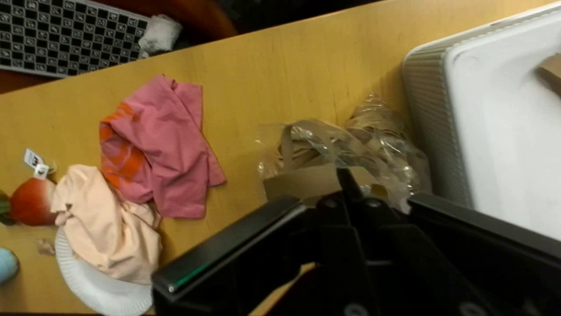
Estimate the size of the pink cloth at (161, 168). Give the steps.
True span ≈ 20.8 cm
Endpoints: (141, 88), (174, 216)
Apparent span = √((174 - 141)² + (216 - 88)²) = 132 px
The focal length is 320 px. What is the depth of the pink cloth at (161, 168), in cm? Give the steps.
Distance from the camera = focal length · true span / apparent span = 320 · 20.8 / 132 = 50.4 cm
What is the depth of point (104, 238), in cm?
50.1
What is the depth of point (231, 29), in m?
0.548
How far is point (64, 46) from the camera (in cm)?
69.2
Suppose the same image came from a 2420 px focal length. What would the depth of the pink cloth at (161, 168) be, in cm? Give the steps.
Distance from the camera = focal length · true span / apparent span = 2420 · 20.8 / 132 = 381.3 cm
